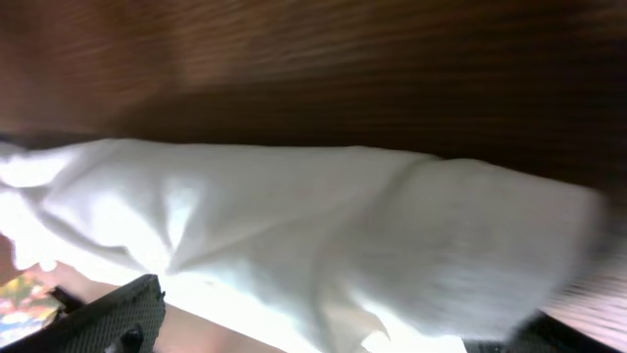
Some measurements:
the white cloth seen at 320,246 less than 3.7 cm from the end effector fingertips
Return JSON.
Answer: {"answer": true}
